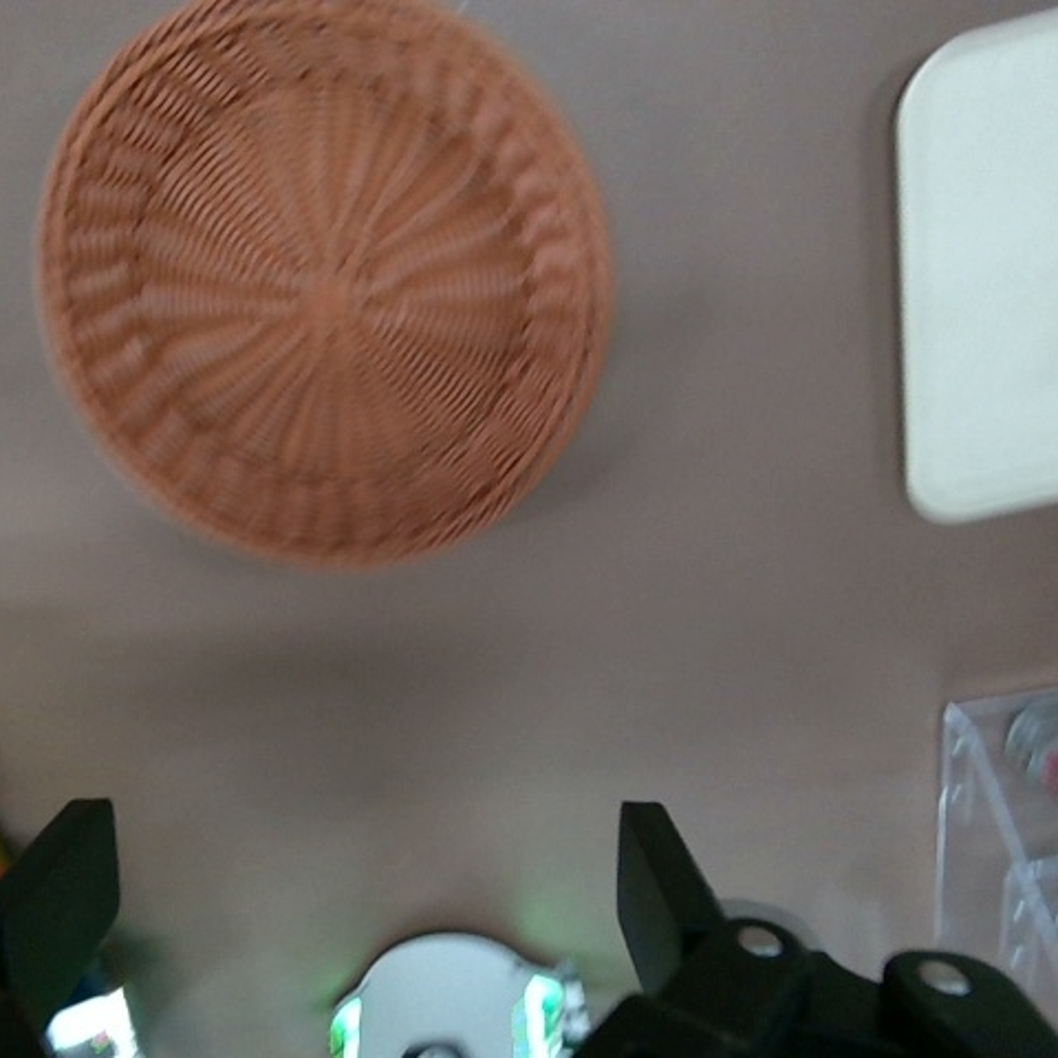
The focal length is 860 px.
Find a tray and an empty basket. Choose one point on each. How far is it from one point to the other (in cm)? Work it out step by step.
Tray: pixel (1026, 285), depth ≈ 48.0 cm
Empty basket: pixel (322, 276), depth ≈ 47.2 cm
Gap in the image plane ≈ 39.6 cm
Depth gap = 48.0 - 47.2 = 0.8 cm
Total distance = √(gap in the image plane² + depth gap²) = √(39.6² + 0.8²) = 39.6 cm
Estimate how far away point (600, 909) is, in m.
0.68
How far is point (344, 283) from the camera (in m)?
0.47
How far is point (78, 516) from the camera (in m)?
0.55
